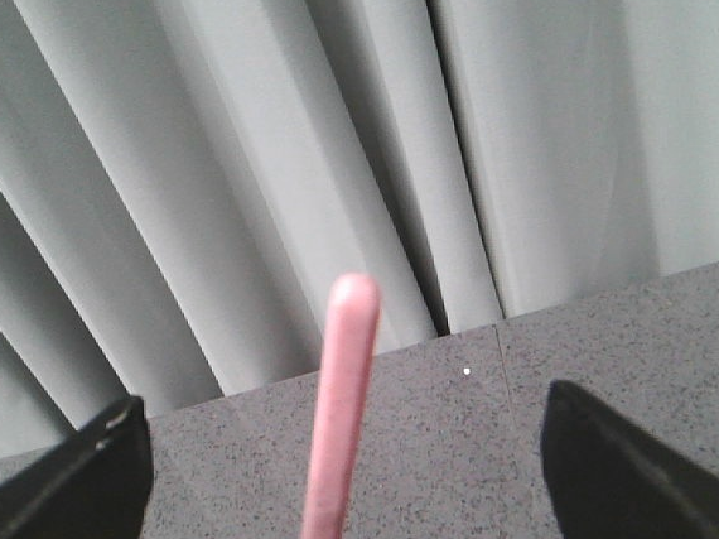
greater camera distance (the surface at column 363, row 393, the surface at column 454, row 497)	The surface at column 454, row 497
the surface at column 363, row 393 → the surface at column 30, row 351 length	50.0 cm
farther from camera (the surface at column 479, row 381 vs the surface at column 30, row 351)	The surface at column 30, row 351
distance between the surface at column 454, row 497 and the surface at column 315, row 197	21.5 cm
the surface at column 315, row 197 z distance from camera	43.3 cm
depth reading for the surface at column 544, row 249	44.4 cm
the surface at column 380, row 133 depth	43.4 cm
